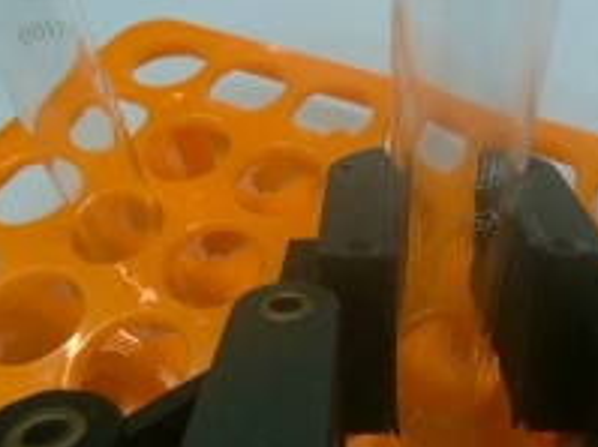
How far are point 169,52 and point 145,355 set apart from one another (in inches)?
3.27

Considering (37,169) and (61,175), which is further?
(37,169)

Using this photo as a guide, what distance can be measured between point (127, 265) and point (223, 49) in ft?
0.212

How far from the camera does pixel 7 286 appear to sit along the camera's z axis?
0.125m

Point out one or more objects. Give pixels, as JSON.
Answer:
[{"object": "clear glass test tube", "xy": [479, 79]}]

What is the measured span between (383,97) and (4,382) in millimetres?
91

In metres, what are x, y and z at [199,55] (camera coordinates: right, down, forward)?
(-0.024, -0.041, 0.163)

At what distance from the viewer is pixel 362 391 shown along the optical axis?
7.7 cm

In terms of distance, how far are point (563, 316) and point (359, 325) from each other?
0.023 metres

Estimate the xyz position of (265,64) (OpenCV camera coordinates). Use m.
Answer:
(-0.007, -0.038, 0.157)

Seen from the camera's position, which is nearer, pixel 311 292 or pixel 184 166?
pixel 311 292

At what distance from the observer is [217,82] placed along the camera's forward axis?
0.513 ft

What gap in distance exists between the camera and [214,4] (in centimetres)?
26.5

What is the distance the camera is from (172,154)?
14.4 centimetres

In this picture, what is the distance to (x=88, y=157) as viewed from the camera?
0.119 m

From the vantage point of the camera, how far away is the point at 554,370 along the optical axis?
0.072 metres

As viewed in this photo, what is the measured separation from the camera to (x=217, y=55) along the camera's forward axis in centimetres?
16.1

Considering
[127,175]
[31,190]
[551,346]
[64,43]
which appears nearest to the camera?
[551,346]
